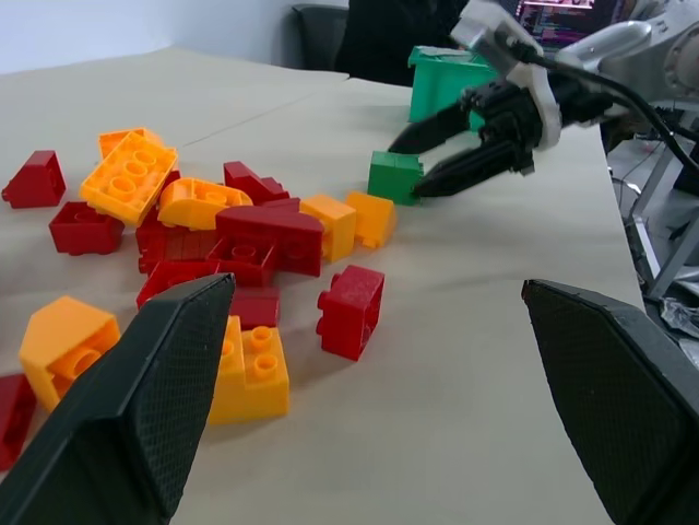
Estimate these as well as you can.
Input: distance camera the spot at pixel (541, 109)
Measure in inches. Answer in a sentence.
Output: The z-distance from the camera to the spot at pixel (541, 109) is 11.2 inches.
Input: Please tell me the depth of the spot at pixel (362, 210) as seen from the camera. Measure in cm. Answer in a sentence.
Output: Seen from the camera, the spot at pixel (362, 210) lies at a depth of 26.7 centimetres.
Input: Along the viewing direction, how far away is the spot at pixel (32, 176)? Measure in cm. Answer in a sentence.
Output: From the lens, the spot at pixel (32, 176) is about 28.3 centimetres away.
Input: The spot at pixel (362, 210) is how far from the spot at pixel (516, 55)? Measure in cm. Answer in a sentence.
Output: The spot at pixel (516, 55) and the spot at pixel (362, 210) sit about 14.3 centimetres from each other.
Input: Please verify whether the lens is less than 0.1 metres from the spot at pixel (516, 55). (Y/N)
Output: N
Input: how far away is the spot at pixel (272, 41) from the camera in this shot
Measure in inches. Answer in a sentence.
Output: Seen from the camera, the spot at pixel (272, 41) lies at a depth of 38.9 inches.
